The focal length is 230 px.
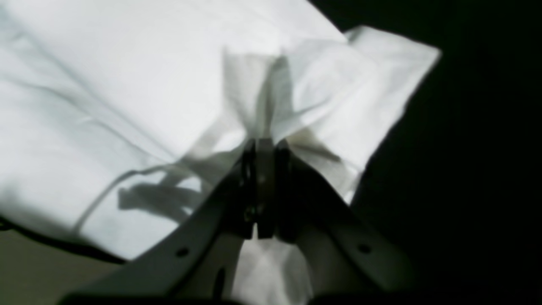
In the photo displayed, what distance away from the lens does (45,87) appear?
12.4 cm

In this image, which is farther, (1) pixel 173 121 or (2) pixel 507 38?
(2) pixel 507 38

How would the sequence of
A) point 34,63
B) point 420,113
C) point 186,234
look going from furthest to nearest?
point 420,113
point 34,63
point 186,234

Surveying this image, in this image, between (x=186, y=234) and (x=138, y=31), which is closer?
(x=186, y=234)

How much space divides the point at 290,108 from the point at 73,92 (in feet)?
0.394

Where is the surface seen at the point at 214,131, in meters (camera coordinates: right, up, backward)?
(-0.034, 0.012, -0.136)

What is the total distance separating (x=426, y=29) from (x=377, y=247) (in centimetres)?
22.1

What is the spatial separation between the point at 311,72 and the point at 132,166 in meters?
0.118

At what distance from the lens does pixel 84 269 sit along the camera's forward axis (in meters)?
0.142

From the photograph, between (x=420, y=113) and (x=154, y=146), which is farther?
(x=420, y=113)

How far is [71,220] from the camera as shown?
136 mm

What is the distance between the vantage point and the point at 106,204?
13.4cm

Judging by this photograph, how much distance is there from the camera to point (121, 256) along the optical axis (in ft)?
0.455

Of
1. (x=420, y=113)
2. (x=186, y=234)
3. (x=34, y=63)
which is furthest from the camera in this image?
(x=420, y=113)

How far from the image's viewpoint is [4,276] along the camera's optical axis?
0.447 ft

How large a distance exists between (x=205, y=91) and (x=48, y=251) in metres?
0.138

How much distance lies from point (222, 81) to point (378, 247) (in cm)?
11.7

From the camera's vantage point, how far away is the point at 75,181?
0.426 feet

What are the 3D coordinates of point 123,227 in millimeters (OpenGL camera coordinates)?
(-88, -44, -137)

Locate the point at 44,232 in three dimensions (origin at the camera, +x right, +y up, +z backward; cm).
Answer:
(-13.7, -4.8, -13.8)

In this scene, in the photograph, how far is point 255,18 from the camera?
0.139m

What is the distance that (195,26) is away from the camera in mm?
131

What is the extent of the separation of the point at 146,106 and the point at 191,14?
58 millimetres
